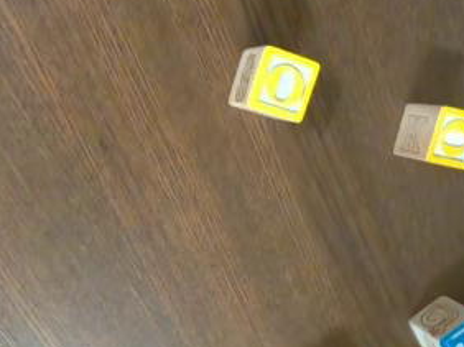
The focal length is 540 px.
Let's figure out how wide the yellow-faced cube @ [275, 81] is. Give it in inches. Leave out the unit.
1.5
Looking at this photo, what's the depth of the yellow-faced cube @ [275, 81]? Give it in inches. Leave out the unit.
10.1
